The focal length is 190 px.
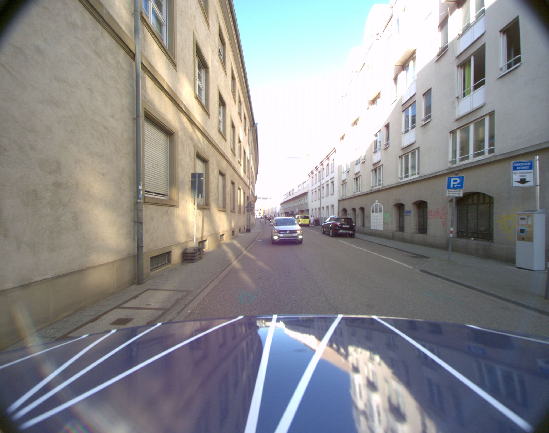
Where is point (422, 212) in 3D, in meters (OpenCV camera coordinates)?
(7.94, -0.34, 10.39)

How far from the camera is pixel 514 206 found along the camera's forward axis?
5928 mm

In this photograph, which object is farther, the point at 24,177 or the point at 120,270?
the point at 120,270

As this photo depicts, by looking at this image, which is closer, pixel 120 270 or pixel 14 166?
pixel 14 166

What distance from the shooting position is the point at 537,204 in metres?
5.37

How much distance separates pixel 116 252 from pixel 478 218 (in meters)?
11.7

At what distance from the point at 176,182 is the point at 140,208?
1.80 m

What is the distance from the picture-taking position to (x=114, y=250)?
12.2ft

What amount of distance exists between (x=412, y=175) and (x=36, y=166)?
13.4 meters

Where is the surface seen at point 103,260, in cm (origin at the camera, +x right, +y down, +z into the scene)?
(-313, 76, 349)

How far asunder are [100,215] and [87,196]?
1.31ft

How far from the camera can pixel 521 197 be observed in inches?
228

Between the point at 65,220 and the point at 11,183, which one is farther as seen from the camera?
the point at 65,220

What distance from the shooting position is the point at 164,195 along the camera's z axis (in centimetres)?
567

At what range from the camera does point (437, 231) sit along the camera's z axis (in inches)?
355

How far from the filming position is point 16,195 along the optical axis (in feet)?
7.65

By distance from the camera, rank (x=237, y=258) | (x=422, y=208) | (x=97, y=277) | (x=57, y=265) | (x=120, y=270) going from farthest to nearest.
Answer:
(x=422, y=208) > (x=237, y=258) > (x=120, y=270) > (x=97, y=277) > (x=57, y=265)

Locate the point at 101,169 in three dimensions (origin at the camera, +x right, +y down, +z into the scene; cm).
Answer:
(-312, -89, 346)

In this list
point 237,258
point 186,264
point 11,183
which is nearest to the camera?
point 11,183

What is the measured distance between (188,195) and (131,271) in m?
3.35

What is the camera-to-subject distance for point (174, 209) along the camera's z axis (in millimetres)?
5855

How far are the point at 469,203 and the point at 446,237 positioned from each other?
162cm

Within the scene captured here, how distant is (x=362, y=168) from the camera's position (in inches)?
658
